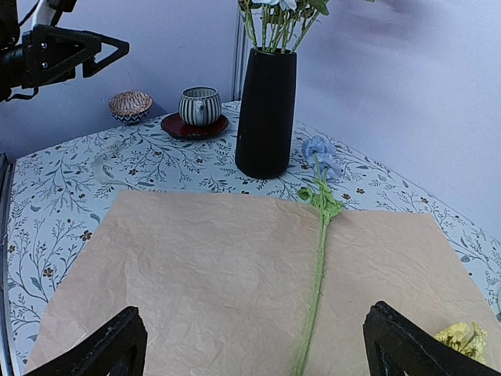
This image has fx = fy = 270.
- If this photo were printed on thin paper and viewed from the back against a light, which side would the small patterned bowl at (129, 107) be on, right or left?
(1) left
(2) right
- (2) right
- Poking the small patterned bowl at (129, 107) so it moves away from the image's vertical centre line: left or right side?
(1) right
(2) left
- (1) right
